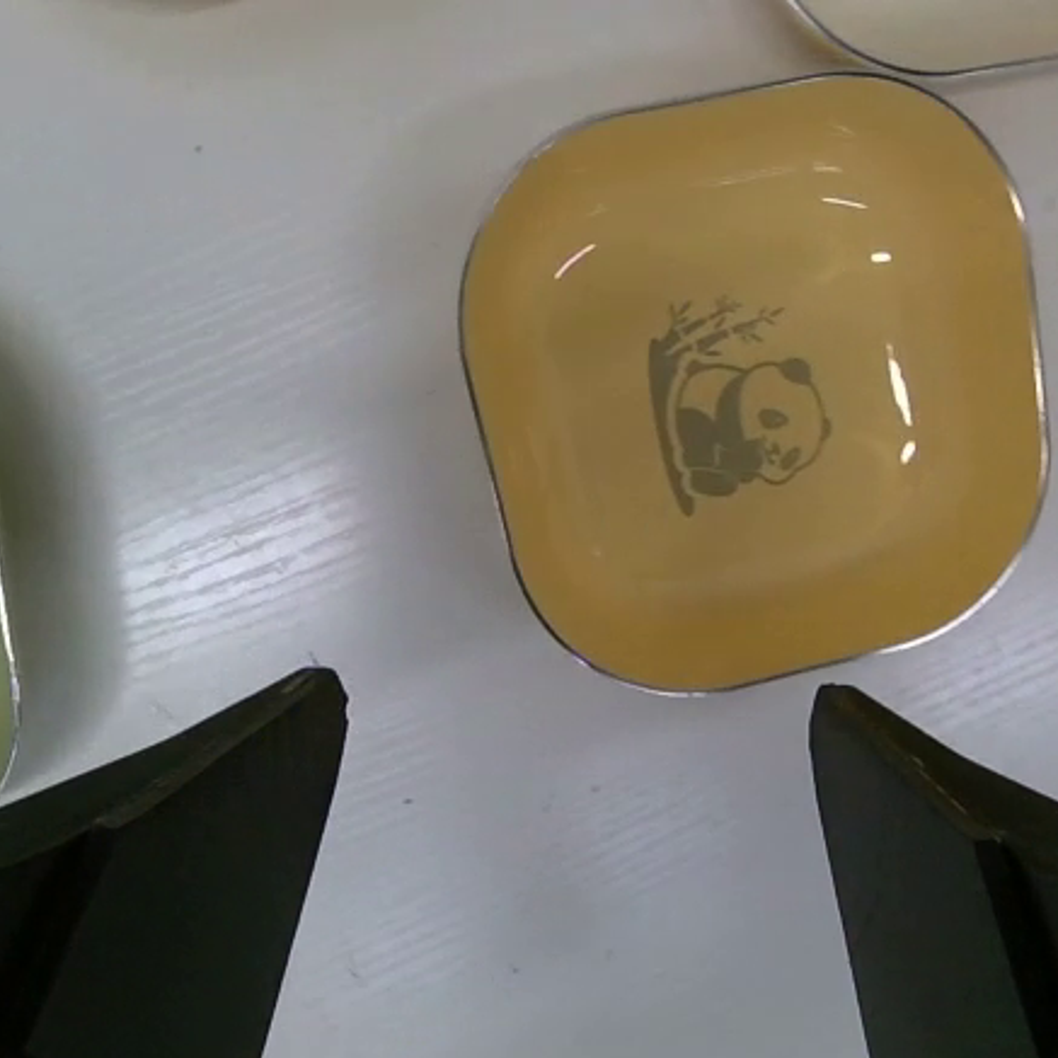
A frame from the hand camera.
* **the yellow plate seen at 746,313 physical width:** 14.5 centimeters
* **the yellow plate seen at 746,313 camera distance:** 26.3 centimeters
